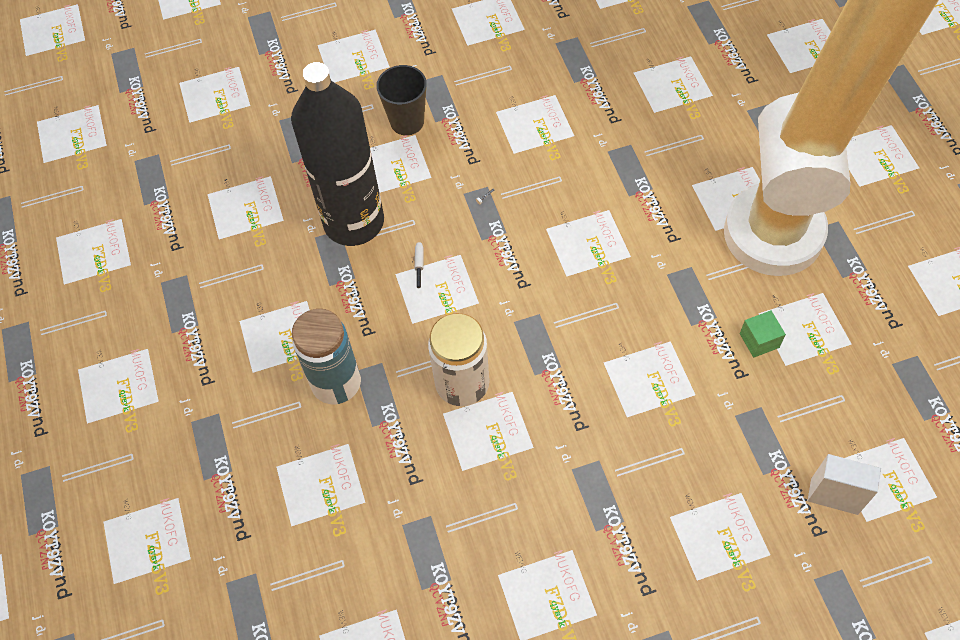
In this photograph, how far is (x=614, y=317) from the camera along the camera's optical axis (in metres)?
1.442

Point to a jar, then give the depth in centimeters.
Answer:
[459,359], 127.3 centimeters

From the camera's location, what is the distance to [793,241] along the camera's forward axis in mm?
1440

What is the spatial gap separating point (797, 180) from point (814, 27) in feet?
1.628

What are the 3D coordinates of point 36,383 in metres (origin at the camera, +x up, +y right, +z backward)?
(-0.084, -0.587, -1.428)

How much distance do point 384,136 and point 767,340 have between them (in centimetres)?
63.0

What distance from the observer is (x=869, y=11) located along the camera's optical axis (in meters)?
1.079

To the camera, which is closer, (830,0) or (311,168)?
(311,168)

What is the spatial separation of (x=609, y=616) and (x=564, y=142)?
0.688 metres

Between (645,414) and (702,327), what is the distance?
5.88 inches

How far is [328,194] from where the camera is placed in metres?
1.402

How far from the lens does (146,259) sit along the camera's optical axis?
4.963ft

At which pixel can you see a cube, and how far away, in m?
(762,333), 1.379 m

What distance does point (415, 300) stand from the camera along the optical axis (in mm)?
1465

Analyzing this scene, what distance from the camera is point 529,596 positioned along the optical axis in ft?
4.170

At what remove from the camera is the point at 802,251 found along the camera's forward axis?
4.718ft

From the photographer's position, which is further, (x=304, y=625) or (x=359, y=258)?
(x=359, y=258)

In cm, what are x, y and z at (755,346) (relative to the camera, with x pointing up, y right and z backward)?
(-3.4, 35.4, -138.5)

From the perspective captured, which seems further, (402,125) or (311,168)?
(402,125)
